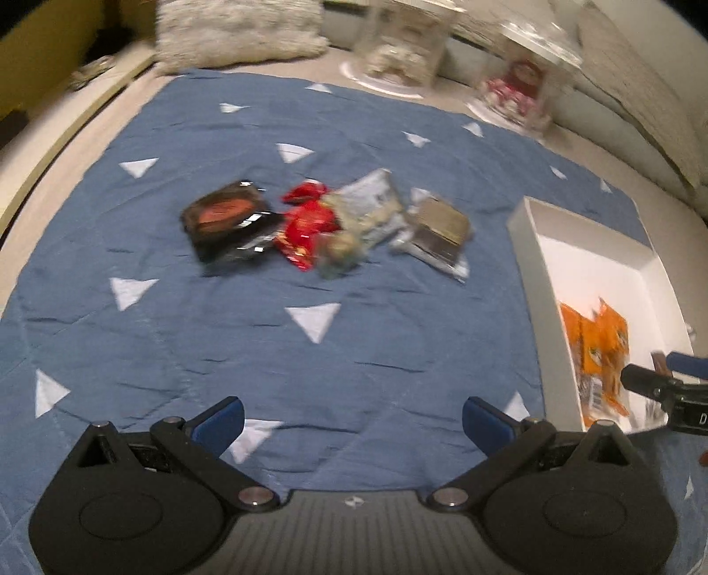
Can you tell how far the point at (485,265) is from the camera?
Approximately 13.4 inches.
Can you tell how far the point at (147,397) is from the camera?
Approximately 7.5 inches.
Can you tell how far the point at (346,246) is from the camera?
Approximately 10.9 inches.
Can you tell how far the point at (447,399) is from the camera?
Approximately 10.2 inches.
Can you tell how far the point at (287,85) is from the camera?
Approximately 16.2 inches.
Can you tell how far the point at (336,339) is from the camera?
Approximately 10.2 inches.
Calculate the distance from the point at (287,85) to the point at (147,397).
Estimated: 18.8 inches.
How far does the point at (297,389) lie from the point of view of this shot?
It's roughly 9.0 inches from the lens.
